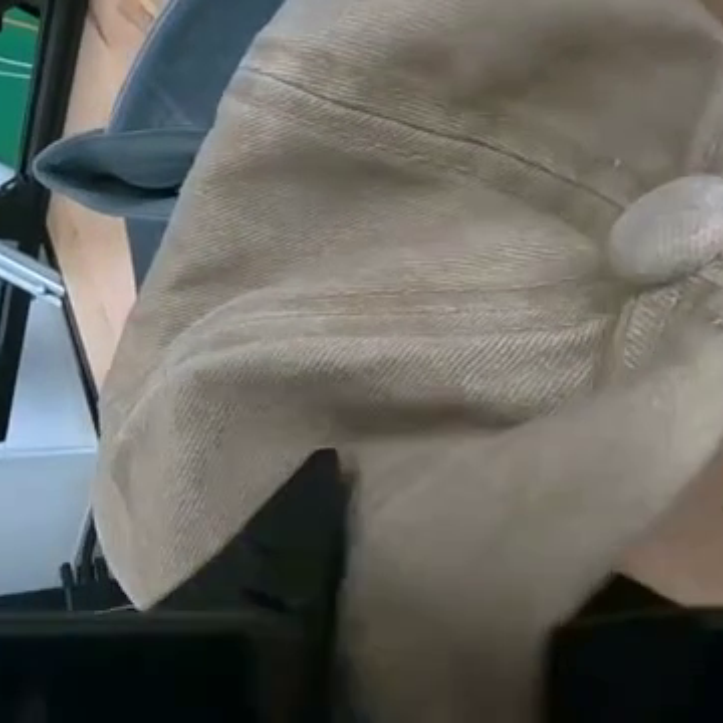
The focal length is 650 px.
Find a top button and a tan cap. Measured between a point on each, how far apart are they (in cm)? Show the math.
Top button: pixel (675, 223), depth ≈ 8.7 cm
Tan cap: pixel (464, 302), depth ≈ 9.8 cm
Gap across the image ≈ 2.7 cm
Depth gap = 9.8 - 8.7 = 1.1 cm
Distance = sqrt(gap across the image^2 + depth gap^2) = sqrt(2.7^2 + 1.1^2) = 2.9 cm
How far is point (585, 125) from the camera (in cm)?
9.9
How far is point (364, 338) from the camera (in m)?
0.100
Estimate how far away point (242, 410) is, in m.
0.108
